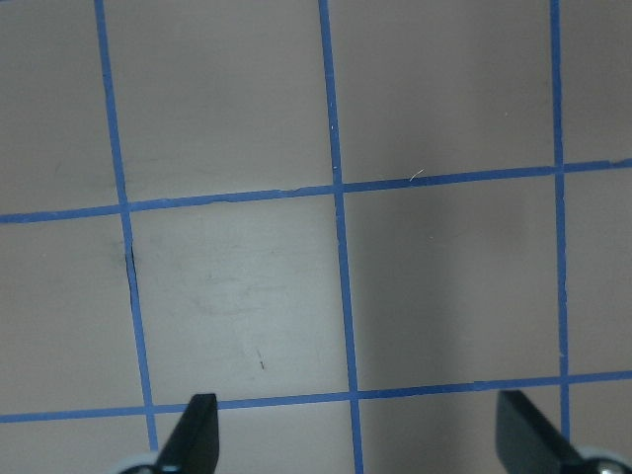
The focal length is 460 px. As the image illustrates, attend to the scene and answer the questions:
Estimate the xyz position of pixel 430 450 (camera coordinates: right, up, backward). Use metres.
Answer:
(0.128, -0.250, -0.532)

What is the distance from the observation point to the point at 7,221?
20.29 inches

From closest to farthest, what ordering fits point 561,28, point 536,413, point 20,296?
point 536,413 < point 561,28 < point 20,296

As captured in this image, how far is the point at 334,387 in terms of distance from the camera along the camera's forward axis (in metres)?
0.527

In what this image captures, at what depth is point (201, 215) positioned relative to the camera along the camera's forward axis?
510mm

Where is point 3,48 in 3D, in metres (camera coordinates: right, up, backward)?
(-0.346, 0.205, -0.496)

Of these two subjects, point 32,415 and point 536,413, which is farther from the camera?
point 32,415

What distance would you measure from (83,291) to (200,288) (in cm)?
13.6

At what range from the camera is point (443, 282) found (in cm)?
51.1

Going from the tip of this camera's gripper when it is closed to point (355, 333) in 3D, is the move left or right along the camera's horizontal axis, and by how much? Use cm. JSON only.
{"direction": "right", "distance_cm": 2.9}

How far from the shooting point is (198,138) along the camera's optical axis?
501 mm

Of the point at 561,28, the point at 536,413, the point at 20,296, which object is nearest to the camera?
the point at 536,413

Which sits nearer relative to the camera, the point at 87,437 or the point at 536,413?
the point at 536,413

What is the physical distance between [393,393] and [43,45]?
548 millimetres

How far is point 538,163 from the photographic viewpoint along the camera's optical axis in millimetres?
495

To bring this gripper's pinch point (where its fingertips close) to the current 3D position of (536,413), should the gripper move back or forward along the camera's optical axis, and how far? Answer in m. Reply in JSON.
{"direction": "back", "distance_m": 0.032}

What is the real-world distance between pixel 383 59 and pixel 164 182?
0.897 feet

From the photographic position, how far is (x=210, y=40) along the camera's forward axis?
19.28 inches

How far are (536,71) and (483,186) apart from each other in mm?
132

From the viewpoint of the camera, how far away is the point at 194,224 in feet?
1.677

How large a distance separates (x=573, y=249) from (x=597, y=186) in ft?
0.240

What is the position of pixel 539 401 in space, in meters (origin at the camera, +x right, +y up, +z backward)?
(0.251, -0.189, -0.522)

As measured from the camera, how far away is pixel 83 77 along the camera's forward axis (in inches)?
19.56

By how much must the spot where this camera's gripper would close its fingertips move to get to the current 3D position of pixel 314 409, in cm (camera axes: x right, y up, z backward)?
(-1.9, -14.3, -37.0)

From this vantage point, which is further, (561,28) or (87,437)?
(87,437)

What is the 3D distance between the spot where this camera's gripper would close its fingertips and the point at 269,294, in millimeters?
364

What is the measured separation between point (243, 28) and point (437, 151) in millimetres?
247
